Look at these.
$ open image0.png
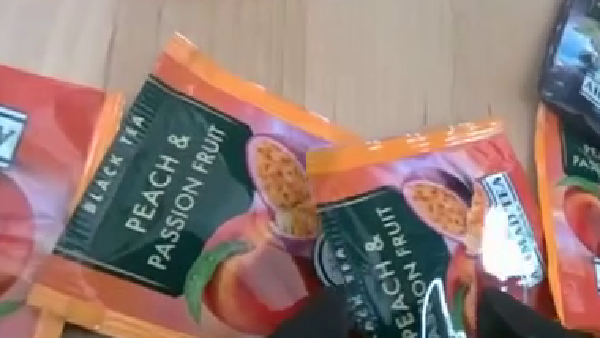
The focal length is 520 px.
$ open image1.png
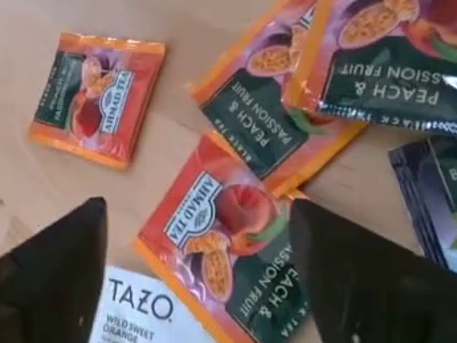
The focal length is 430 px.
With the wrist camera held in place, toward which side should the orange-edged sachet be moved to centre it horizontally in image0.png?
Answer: Left.
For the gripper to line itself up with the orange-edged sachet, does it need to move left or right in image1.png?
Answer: Left.
